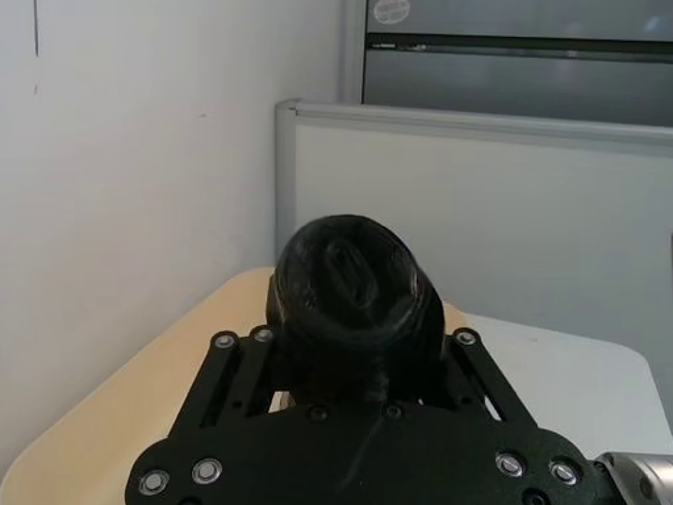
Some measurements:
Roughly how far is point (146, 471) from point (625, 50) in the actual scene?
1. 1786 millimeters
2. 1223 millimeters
2
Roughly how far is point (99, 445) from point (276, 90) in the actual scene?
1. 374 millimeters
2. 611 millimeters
2
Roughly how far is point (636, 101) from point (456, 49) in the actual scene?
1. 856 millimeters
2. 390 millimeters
2
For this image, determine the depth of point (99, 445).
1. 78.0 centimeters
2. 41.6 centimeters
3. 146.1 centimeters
2
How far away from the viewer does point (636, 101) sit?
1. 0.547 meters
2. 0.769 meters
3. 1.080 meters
3
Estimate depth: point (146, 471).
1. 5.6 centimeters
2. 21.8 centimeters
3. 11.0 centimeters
3
